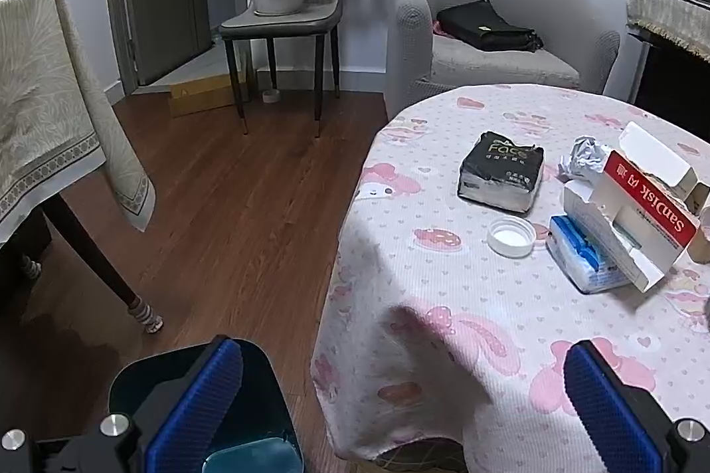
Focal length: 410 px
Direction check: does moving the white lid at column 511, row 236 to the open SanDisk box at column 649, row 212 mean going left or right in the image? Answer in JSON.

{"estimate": "right"}

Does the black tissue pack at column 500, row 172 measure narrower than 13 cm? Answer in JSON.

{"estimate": true}

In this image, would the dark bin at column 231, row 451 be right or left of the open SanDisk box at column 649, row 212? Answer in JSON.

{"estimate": "left"}

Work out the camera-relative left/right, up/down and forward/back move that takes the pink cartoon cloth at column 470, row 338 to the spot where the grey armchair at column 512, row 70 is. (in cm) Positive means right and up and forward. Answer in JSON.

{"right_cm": 29.3, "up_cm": 51.2, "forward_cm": 90.1}

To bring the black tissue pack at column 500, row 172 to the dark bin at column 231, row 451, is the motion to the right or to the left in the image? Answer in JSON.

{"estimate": "left"}

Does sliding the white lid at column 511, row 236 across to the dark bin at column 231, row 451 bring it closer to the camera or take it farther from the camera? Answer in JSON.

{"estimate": "farther"}

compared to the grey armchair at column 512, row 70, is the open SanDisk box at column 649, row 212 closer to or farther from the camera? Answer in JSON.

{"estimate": "closer"}

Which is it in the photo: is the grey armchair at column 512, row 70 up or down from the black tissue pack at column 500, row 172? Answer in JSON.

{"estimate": "up"}

